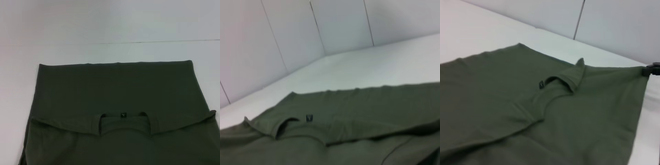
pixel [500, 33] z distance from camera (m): 0.794
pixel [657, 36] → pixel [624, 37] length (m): 0.114
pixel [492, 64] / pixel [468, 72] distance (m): 0.071
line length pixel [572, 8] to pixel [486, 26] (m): 0.359
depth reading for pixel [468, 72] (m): 0.468
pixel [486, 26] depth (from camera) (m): 0.834
